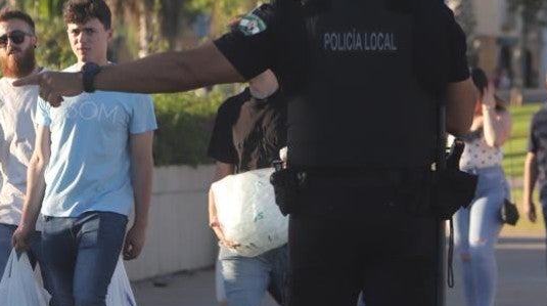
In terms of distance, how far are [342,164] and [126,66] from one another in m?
0.65

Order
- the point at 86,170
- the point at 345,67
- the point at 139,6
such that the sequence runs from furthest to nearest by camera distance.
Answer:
the point at 139,6, the point at 86,170, the point at 345,67

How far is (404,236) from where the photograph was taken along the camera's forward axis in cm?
1025

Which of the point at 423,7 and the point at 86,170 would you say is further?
the point at 86,170

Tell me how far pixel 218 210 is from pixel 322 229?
5081 mm

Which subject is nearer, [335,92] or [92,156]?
[335,92]

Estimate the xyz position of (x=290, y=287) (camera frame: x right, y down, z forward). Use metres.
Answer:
(0.05, 0.37, 10.41)

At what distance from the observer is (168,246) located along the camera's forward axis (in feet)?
110

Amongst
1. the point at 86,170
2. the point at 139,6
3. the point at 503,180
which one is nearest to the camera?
the point at 86,170

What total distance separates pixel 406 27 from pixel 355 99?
24 cm

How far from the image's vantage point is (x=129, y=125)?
15.0 meters

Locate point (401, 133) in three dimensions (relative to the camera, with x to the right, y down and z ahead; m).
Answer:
(0.35, -0.05, 10.20)

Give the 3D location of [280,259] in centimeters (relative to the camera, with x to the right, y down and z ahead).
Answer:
(3, 43, 1520)

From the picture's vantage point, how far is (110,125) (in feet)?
48.9

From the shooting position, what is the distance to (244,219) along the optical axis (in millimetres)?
15011

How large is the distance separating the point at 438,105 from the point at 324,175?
0.41 meters

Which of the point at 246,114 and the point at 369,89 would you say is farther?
the point at 246,114

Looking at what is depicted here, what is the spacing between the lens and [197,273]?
114ft

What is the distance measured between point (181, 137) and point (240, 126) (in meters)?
18.4

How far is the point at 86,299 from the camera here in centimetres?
1507

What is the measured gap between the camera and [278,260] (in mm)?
15197

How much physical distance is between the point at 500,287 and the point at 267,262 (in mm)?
16693

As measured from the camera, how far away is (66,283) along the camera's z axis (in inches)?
599
